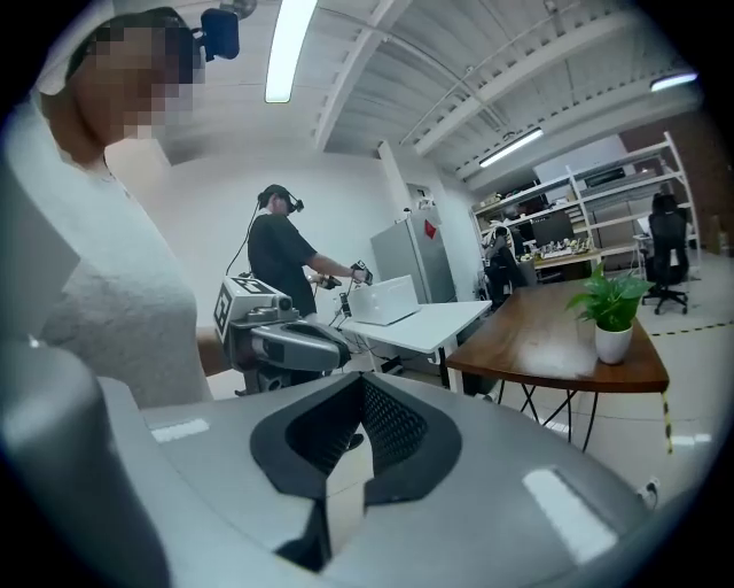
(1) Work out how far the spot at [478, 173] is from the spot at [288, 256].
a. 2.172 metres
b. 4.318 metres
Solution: b. 4.318 metres
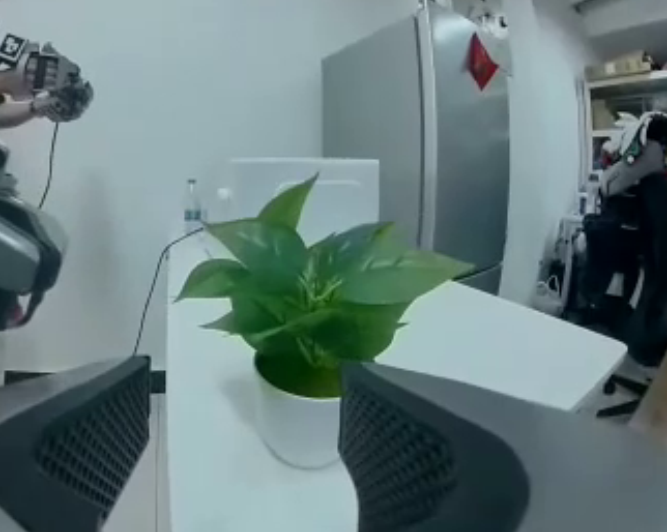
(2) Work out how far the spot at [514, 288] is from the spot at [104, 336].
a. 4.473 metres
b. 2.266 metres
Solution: b. 2.266 metres
